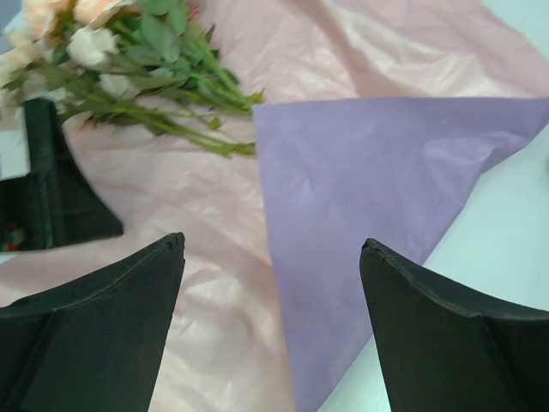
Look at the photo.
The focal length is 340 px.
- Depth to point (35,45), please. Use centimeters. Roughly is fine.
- 37 centimeters
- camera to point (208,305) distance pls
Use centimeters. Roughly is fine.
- 30 centimeters
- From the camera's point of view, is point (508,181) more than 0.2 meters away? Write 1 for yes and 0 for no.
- 1
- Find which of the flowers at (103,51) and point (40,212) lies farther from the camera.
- the flowers at (103,51)
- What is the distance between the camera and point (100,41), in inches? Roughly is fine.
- 13 inches
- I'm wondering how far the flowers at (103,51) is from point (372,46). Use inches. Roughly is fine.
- 11 inches
